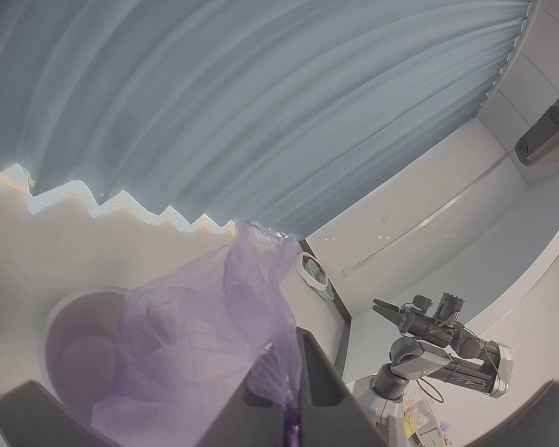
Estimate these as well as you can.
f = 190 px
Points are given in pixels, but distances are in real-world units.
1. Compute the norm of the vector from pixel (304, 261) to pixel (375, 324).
0.87 meters.
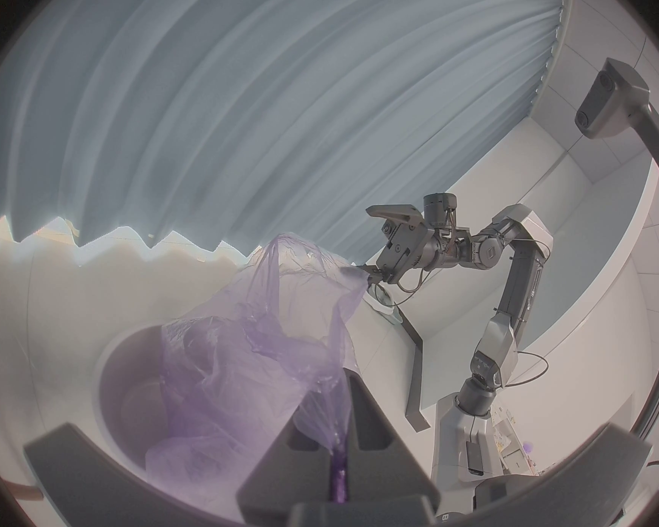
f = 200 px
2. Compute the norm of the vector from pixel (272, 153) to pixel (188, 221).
0.35 meters.
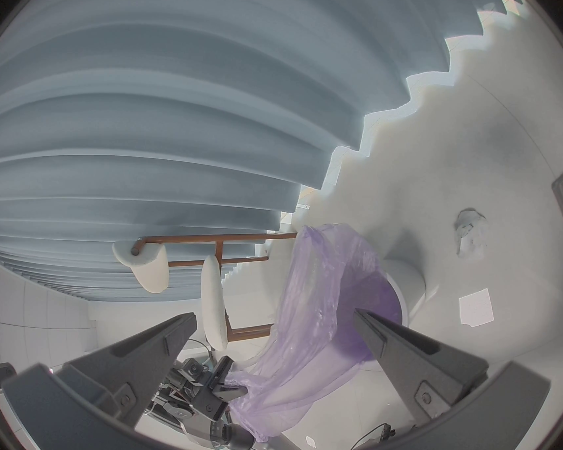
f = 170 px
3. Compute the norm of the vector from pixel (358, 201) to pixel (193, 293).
2.89 meters.
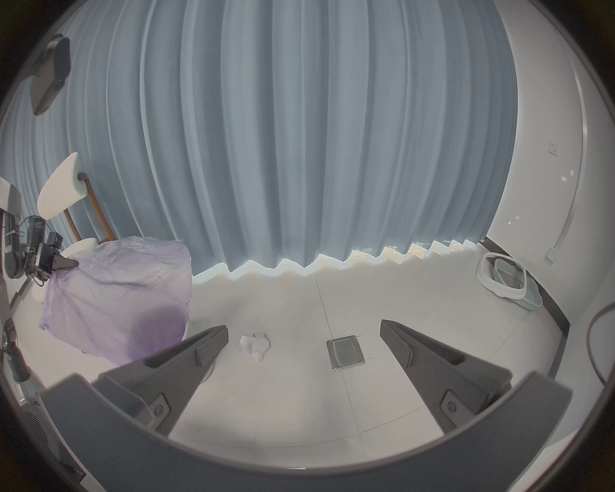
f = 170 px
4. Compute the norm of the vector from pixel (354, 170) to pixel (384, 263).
0.55 meters.
